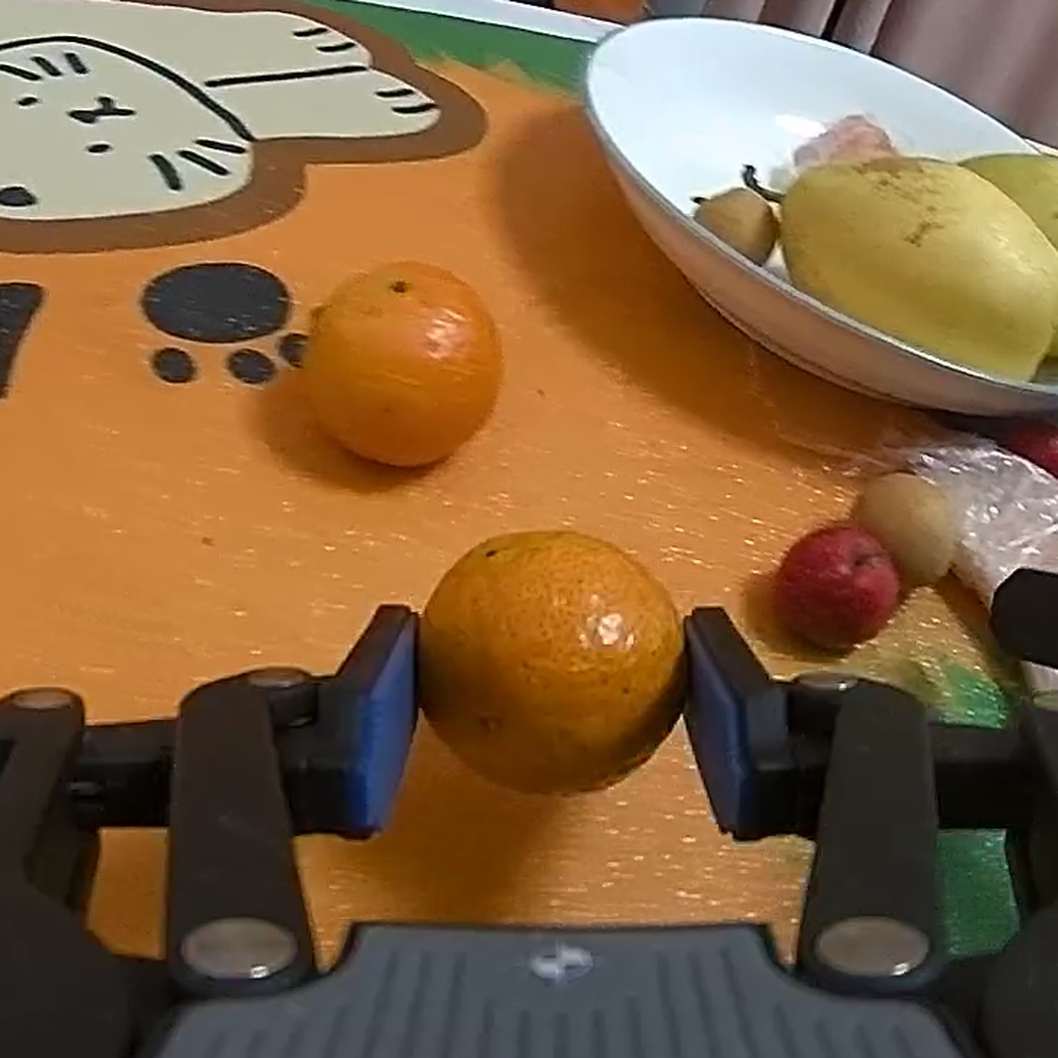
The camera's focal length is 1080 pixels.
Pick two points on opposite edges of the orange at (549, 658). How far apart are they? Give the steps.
Physical size ≈ 3.4 cm
Opposite edges: (542, 533), (557, 791)
Size in the image = √((557 − 542)² + (791 − 533)²) = 258 px
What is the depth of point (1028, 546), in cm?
23.7
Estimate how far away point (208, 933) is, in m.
0.06
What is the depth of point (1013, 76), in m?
1.70
